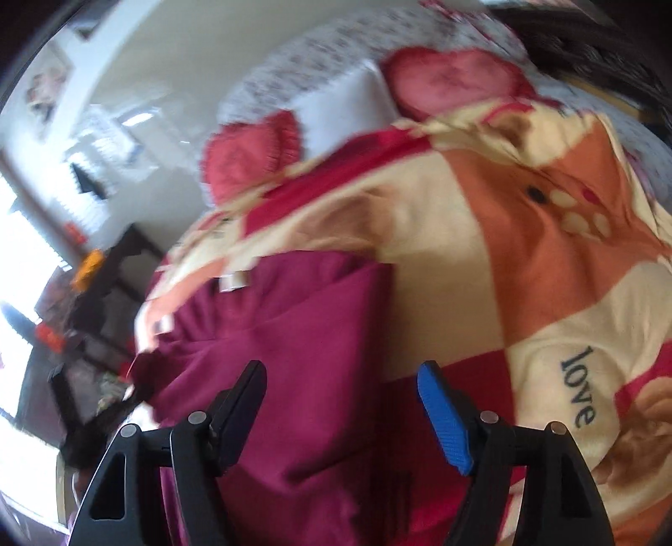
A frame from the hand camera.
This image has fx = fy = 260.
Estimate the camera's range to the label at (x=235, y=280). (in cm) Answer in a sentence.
Relative to the camera, the label at (x=235, y=280) sits at a depth of 28.5 cm.
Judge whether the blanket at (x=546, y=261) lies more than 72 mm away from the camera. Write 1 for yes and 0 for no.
1
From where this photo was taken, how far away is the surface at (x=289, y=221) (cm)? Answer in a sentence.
The surface at (x=289, y=221) is at a depth of 31.9 cm.
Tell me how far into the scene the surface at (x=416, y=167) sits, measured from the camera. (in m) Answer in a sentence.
The surface at (x=416, y=167) is at a depth of 0.250 m.
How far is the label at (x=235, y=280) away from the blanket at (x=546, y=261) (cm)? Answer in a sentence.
Between the label at (x=235, y=280) and the blanket at (x=546, y=261), the distance is 31.2 cm.
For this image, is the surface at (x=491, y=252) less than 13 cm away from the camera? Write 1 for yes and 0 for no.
0
